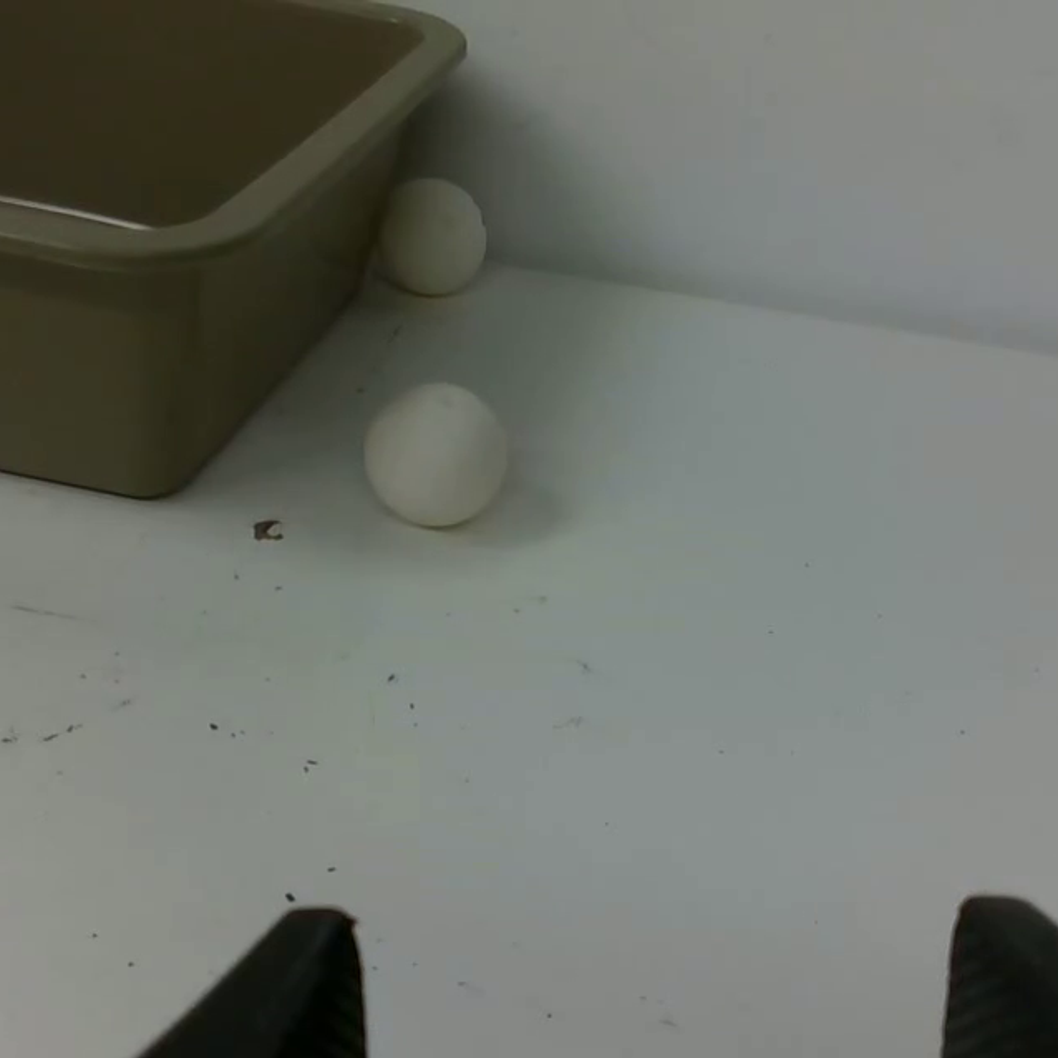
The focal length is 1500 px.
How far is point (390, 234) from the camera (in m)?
0.53
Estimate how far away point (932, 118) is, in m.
0.54
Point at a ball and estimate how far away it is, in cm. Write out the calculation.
Pixel: (435, 436)
Edge pixels: (386, 406), (487, 507)
Size in pixels = sqrt((487 - 386)**2 + (507 - 406)**2) = 143 px
True size ~ 3.9 cm
Depth = focal length * true size / size in pixels = 1500 * 3.9 / 143 = 40.9 cm
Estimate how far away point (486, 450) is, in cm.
41.8
